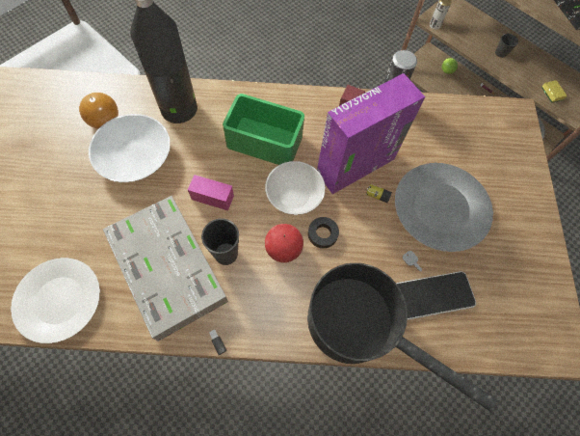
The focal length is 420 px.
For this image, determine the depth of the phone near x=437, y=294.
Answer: Roughly 84 centimetres
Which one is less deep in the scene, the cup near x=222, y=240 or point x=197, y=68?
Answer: The cup near x=222, y=240
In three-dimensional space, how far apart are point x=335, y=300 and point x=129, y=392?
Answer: Roughly 114 centimetres
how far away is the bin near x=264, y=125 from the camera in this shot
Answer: Roughly 100 centimetres
